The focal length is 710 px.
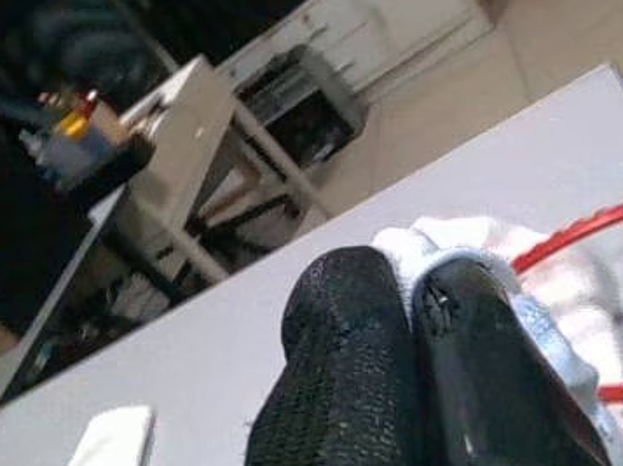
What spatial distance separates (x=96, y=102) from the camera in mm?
1307

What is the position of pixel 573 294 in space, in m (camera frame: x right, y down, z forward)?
(0.130, 0.030, 0.346)

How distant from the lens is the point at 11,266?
95.9 cm

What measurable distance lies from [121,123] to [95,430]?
2.780 ft

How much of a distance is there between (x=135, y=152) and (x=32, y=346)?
0.375m

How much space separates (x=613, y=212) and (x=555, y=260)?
2.90 inches

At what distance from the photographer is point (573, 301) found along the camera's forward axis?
1.125ft

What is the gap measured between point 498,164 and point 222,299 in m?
0.268

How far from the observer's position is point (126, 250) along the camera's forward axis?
114.4cm

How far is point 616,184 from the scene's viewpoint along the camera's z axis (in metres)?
0.396

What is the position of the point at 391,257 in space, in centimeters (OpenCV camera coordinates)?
(1.1, 0.3, 9.6)

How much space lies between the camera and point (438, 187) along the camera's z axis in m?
0.525

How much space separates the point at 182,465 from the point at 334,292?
1.435 ft

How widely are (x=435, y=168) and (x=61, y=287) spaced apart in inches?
24.75

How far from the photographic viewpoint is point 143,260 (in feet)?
3.803

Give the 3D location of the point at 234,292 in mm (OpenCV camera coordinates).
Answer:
(-66, 51, 617)

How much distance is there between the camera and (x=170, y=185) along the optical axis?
1252mm

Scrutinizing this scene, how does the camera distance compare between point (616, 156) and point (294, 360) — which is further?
point (616, 156)

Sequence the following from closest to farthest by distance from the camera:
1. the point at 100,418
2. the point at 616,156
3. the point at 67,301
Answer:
the point at 616,156 < the point at 100,418 < the point at 67,301

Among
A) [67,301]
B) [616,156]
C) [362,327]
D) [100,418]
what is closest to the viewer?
[362,327]

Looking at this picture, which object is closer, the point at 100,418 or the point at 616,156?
the point at 616,156

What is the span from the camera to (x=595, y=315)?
33.0 cm
